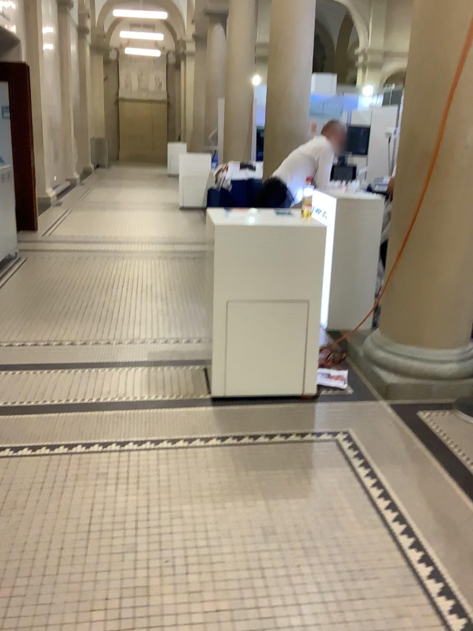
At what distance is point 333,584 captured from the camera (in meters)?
2.07

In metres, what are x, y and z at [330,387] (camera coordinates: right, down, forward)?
(0.58, 0.44, 3.80)

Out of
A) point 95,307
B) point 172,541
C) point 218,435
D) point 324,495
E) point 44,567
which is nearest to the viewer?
point 44,567

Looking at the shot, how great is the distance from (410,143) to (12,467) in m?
2.57

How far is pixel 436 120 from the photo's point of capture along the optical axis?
10.4 feet

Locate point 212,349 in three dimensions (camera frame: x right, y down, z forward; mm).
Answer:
(-127, 185, 3313)

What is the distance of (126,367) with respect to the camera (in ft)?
12.6

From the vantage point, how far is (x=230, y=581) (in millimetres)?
2077

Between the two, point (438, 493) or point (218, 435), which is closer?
point (438, 493)

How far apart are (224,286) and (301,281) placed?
414mm

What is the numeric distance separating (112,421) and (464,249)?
7.02 ft

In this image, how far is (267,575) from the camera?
6.92 ft

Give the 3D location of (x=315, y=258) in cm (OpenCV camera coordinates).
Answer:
(42, -30, 322)

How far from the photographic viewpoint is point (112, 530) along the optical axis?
2313 mm

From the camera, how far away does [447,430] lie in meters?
3.17

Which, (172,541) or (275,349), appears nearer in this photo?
(172,541)

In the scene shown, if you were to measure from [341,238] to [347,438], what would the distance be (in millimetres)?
1885

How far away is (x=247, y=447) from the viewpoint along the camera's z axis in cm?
296

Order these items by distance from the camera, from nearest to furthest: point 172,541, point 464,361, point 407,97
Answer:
point 172,541 → point 407,97 → point 464,361

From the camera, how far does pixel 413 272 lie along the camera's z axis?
346cm

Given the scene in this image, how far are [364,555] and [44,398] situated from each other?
1950 millimetres

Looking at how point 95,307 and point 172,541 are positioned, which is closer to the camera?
point 172,541

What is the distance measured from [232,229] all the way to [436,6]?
1541 mm
